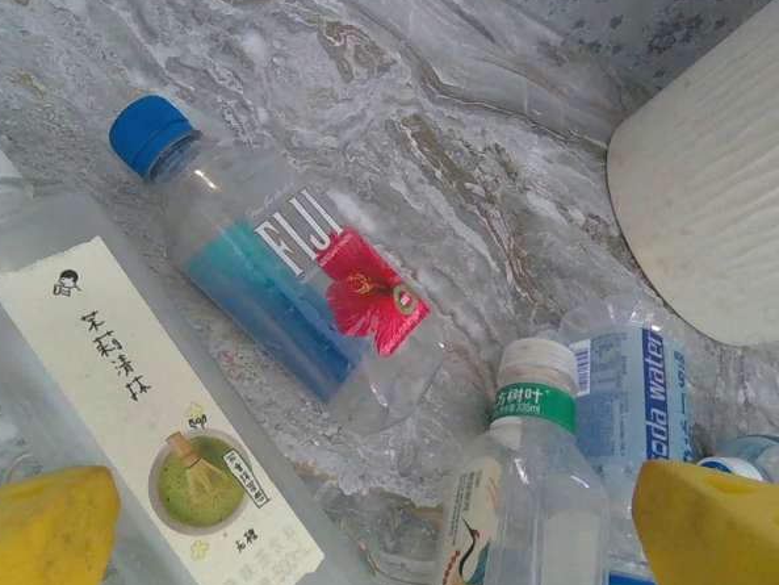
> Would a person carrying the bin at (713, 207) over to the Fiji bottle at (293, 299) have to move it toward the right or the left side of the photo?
left
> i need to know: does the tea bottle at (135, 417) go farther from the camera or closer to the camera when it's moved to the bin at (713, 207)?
farther
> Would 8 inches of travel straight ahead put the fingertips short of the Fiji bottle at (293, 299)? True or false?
false
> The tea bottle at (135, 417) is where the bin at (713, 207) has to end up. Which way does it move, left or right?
left
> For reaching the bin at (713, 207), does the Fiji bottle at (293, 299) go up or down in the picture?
up
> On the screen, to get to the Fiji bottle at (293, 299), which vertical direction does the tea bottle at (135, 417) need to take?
up
